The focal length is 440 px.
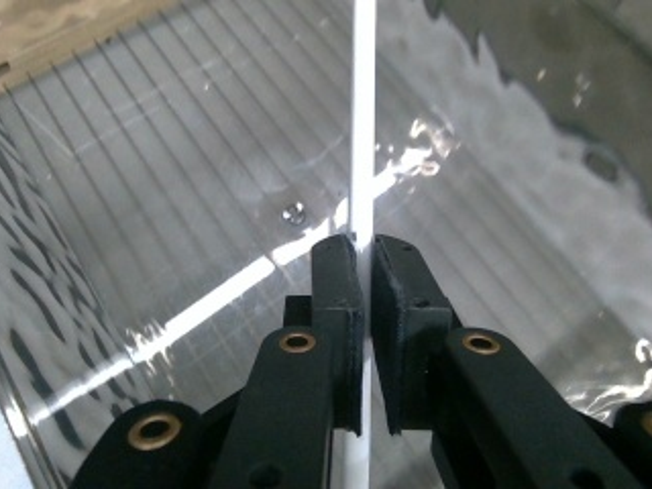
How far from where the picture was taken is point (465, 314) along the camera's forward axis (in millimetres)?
159

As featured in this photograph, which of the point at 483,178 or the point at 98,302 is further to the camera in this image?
the point at 483,178

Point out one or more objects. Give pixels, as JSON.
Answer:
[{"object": "stick", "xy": [361, 123]}]

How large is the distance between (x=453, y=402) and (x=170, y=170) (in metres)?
0.142

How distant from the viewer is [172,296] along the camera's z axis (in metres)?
0.157

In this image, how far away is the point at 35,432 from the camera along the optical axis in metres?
0.075

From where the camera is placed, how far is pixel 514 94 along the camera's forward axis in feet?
0.613

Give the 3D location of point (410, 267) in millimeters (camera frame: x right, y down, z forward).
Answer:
(17, 5, 91)

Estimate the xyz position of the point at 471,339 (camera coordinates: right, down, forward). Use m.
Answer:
(0.024, 0.015, 0.072)

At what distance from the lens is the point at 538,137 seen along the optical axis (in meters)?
0.183

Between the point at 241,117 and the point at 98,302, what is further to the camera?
the point at 241,117

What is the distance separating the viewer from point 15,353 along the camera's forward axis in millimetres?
83

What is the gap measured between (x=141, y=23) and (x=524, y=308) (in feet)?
0.650

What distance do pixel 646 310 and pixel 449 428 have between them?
137mm

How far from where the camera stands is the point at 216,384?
14.9 cm

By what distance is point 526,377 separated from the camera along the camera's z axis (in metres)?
0.063

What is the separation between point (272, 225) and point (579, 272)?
0.117 m
